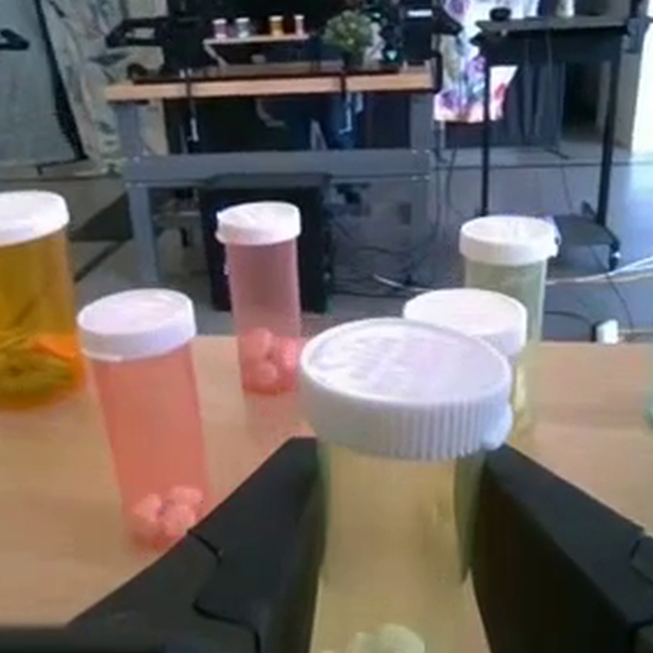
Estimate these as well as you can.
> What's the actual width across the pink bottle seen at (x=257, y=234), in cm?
The span of the pink bottle seen at (x=257, y=234) from edge to edge is 2.3 cm.
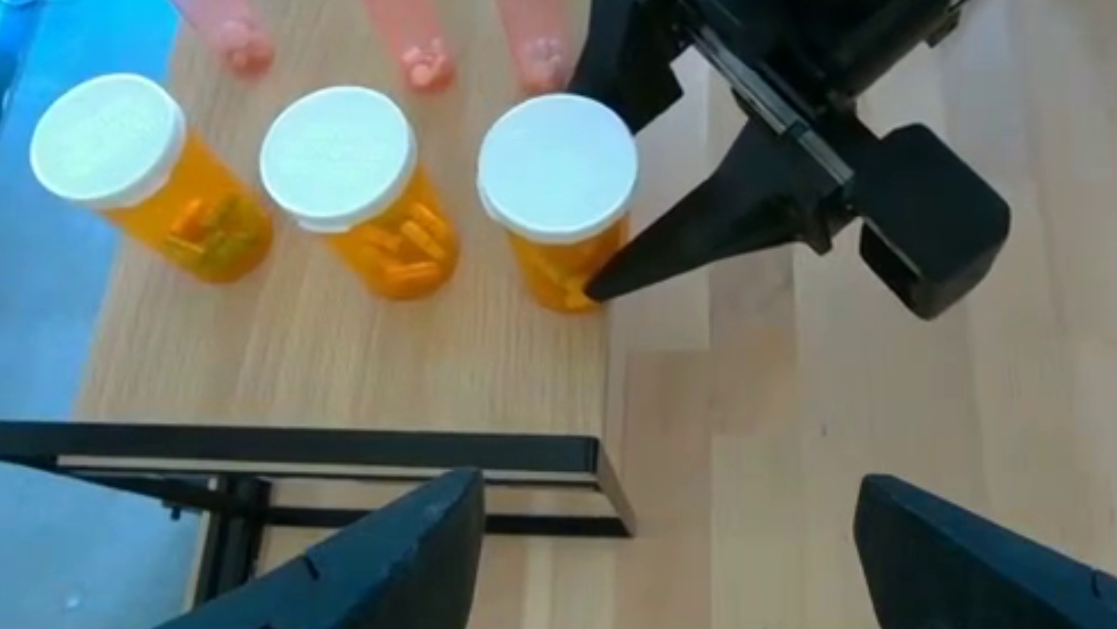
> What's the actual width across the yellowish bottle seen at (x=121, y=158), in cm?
The span of the yellowish bottle seen at (x=121, y=158) from edge to edge is 4.0 cm.
